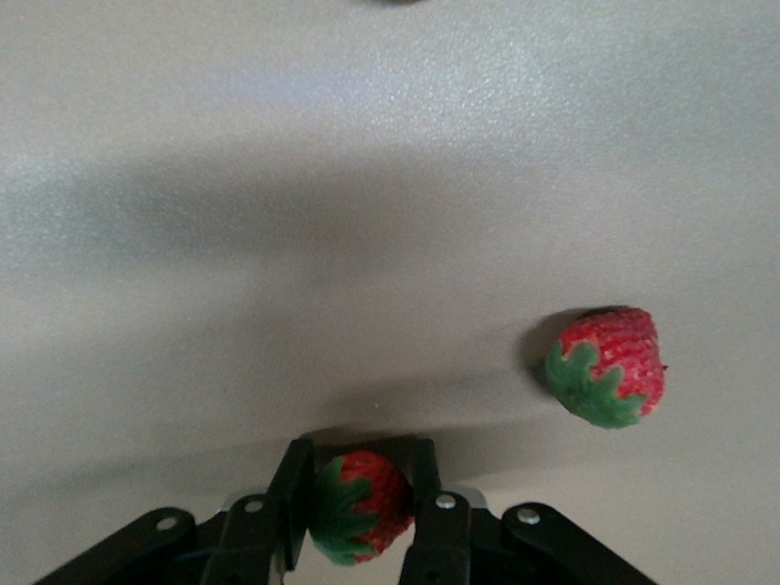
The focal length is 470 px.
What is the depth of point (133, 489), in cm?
15.7
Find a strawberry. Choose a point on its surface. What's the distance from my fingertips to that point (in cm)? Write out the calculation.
Where the fingertips would meet: at (362, 466), depth ≈ 16.4 cm
Strawberry: at (605, 368), depth ≈ 12.3 cm
Forward = object depth - fingertip depth = 12.3 - 16.4 = -4.1 cm
Right of the fingertips ≈ 6.6 cm
Down from the fingertips ≈ -4.0 cm
Distance = √(forward² + right² + down²) = √((-4.1)² + 6.6² + (-4.0)²) = 8.7 cm
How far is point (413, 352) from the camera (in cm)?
14.6
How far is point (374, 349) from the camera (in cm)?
14.5
